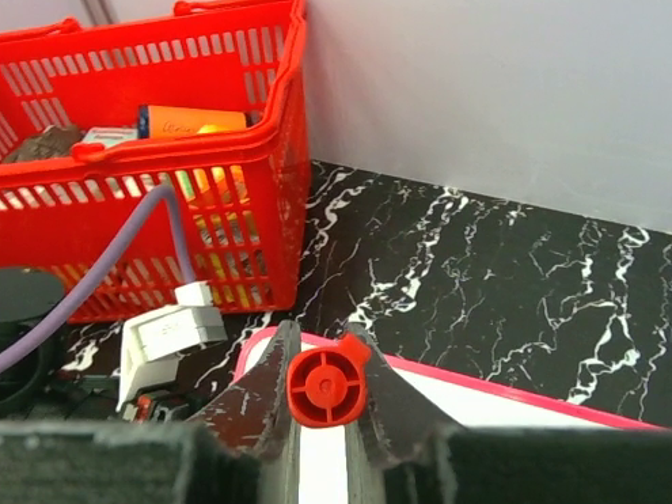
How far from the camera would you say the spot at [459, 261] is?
60.0cm
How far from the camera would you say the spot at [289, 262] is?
55.3cm
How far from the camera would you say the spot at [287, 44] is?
50.9cm
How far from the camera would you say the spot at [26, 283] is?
31.6cm
